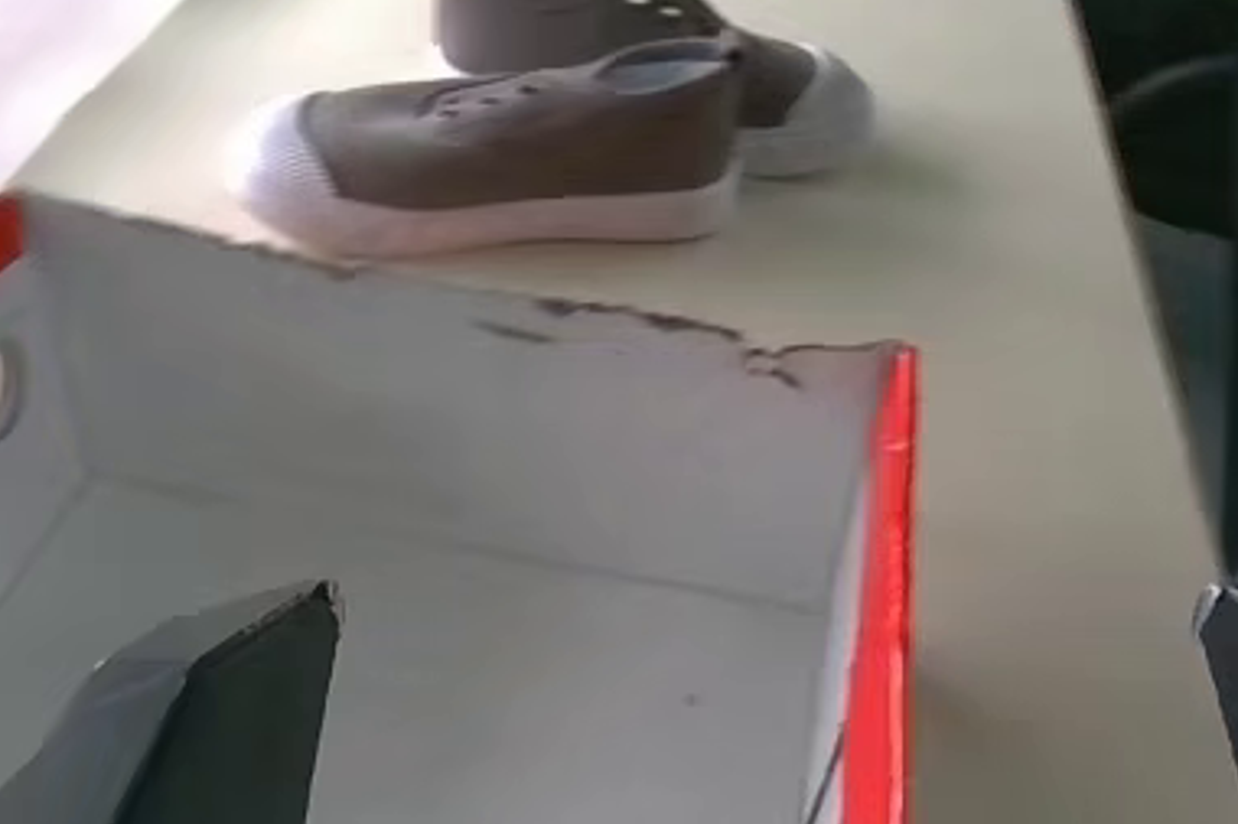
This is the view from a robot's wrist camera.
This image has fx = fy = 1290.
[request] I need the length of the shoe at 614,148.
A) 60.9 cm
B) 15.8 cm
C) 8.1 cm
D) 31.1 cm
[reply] B) 15.8 cm
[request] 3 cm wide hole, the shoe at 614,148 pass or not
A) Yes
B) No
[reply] B) No
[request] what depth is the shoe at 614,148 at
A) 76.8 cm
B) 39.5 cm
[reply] B) 39.5 cm
